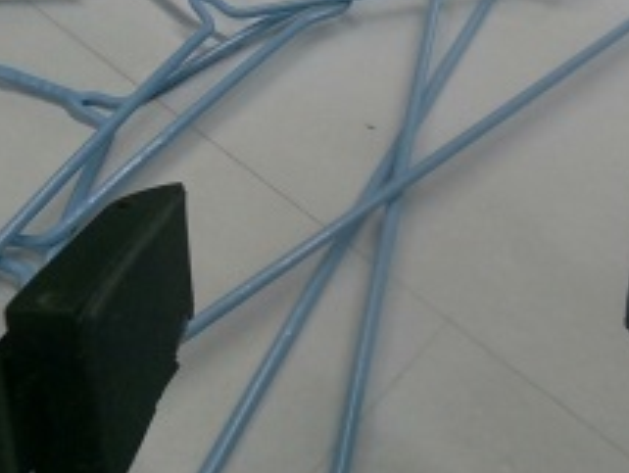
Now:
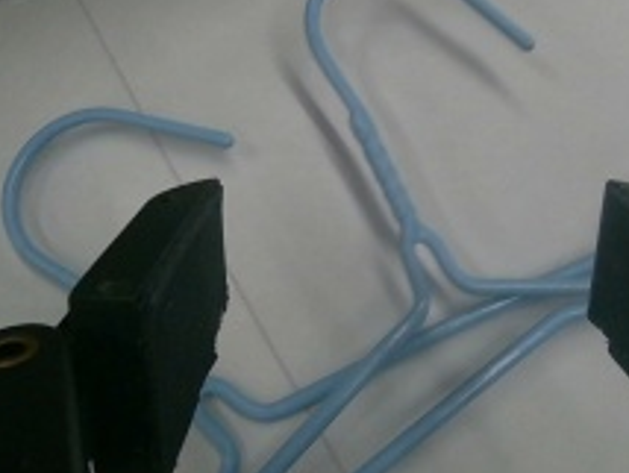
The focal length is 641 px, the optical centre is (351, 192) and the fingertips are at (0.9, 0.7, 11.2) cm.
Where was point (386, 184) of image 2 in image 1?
out of view
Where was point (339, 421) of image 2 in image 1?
[168, 91]
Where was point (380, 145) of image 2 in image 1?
out of view
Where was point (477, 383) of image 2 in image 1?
[255, 58]
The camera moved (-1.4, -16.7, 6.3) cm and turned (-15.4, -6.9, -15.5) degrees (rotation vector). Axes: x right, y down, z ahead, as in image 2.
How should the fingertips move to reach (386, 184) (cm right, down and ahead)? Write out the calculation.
In image 1: out of view, so can't triangulate
Depth ≈ 18.2 cm
Right of the camera = (x - centre x) * depth / focal length = (386 - 351) * 18.2 / 641 = 1.0 cm
Down from the camera = (y - centre y) * depth / focal length = (184 - 192) * 18.2 / 641 = -0.2 cm
From the fingertips = (right, down, depth) - fingertips = (1.0, -0.2, 18.2) - (0.9, 0.7, 11.2) = (0.1, -0.9, 7.0) cm
Would the fingertips close on that exact spot? no
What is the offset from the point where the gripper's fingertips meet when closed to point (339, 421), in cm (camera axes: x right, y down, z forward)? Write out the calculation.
In image 1: (168, 91)
Lens distortion: small
With the camera's turn undone = (168, 91) rotated by (15.4, 6.9, 15.5) degrees = (296, -131)
Parallax in y = -131 - 421 = -552 px
Pixels from centre = -131 - 192 = -323 px
Depth = (focal length * move down - pixels from centre * move ahead) / parallax = (641 * (-16.7) - (-323) * 6.3) / (-552) = (-10704.7 - (-2034.9)) / (-552) = -8669.8 / (-552) = 15.7 cm
Right of the camera = (x - centre x) * depth / focal length = (339 - 351) * 15.7 / 641 = -0.3 cm
Down from the camera = (y - centre y) * depth / focal length = (421 - 192) * 15.7 / 641 = 5.6 cm
From the fingertips = (right, down, depth) - fingertips = (-0.3, 5.6, 15.7) - (0.9, 0.7, 11.2) = (-1.2, 4.9, 4.5) cm
Would the fingertips close on that exact spot? no
